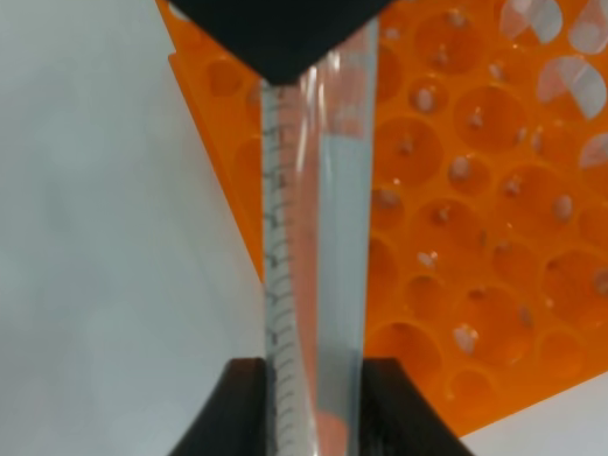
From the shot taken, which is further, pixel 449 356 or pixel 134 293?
pixel 134 293

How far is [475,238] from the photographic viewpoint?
270 mm

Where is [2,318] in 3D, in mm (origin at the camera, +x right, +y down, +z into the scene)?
(-126, 38, 294)

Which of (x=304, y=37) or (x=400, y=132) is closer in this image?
(x=304, y=37)

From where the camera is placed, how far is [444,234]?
0.902 ft

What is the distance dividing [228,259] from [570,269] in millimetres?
140

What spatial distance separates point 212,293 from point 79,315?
5.7 centimetres

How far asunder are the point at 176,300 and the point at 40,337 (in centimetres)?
5.8

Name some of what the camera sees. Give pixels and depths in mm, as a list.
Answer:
- test tube [318,297]: 108 mm

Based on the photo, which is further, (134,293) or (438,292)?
(134,293)

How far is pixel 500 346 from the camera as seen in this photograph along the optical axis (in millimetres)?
259

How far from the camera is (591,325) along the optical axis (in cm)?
26.3

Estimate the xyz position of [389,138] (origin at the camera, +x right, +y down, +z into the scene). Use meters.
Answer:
(0.034, -0.036, 0.280)

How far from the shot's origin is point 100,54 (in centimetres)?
33.6

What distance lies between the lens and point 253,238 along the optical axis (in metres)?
0.28

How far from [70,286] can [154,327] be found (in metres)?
0.04

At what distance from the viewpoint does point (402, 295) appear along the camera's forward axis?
10.06 inches

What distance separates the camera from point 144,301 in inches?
11.86
